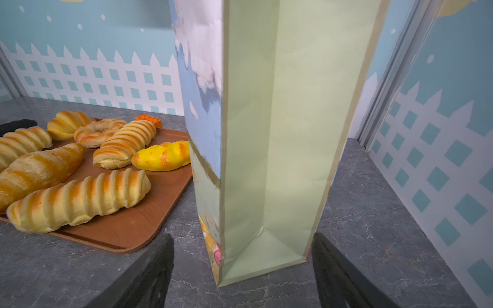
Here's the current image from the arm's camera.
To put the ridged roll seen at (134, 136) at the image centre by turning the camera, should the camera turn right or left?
Left
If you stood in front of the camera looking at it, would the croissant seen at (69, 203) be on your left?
No
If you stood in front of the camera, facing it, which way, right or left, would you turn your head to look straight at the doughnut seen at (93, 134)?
Right
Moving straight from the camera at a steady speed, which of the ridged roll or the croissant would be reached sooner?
The croissant
